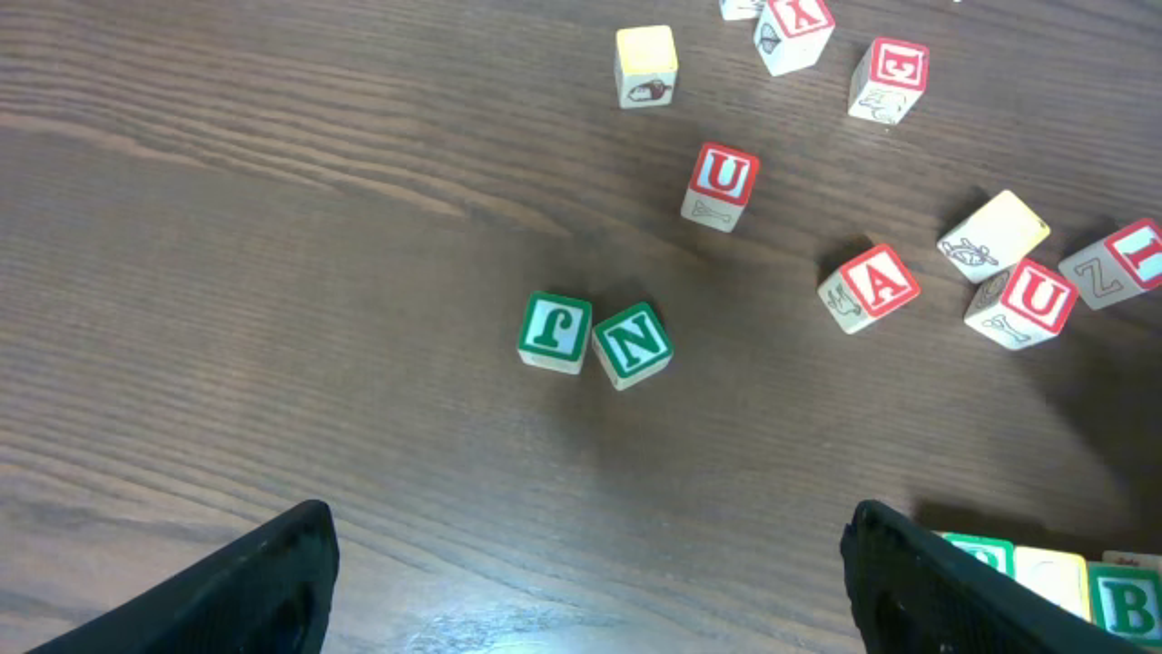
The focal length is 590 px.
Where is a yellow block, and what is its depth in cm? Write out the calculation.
Position in the image: (647, 53)
Edges: (618, 52), (674, 48)
Size in pixels = sqrt((674 - 618)**2 + (52 - 48)**2) = 56 px
True size ~ 3.0 cm
Distance = focal length * true size / size in pixels = 590 * 3.0 / 56 = 31.6 cm
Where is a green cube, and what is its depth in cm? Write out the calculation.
Position in the image: (630, 344)
Edges: (616, 314), (648, 377)
Size in pixels = sqrt((648 - 616)**2 + (377 - 314)**2) = 71 px
True size ~ 3.3 cm
Distance = focal length * true size / size in pixels = 590 * 3.3 / 71 = 27.4 cm
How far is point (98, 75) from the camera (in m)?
0.35
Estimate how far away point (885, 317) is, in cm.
30.8
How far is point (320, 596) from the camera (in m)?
0.09
